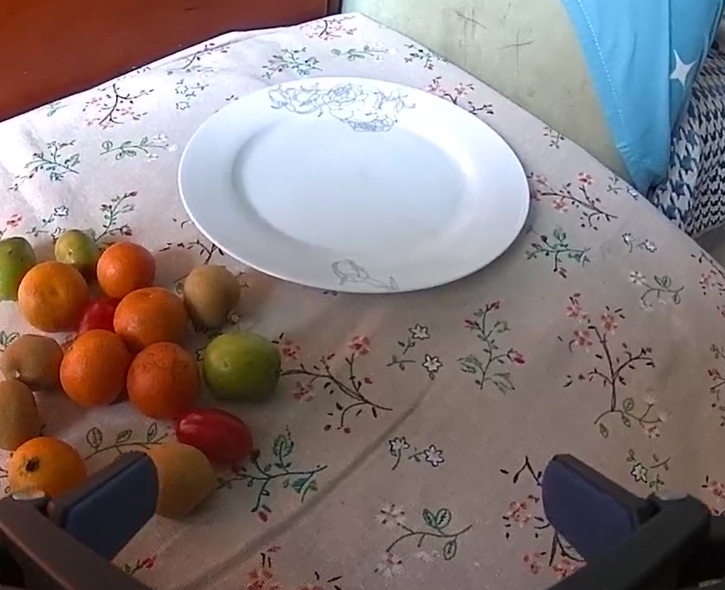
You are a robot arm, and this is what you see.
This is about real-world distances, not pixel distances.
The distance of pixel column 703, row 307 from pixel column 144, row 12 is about 44 cm.
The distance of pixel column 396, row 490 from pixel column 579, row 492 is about 13 cm.
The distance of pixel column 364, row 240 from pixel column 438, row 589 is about 18 cm.
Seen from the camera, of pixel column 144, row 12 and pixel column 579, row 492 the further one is pixel column 144, row 12.
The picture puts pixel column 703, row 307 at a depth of 31 cm.
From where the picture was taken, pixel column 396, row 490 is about 23 cm away.
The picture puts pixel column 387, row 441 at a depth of 24 cm.
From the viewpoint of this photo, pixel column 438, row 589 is 20 cm away.
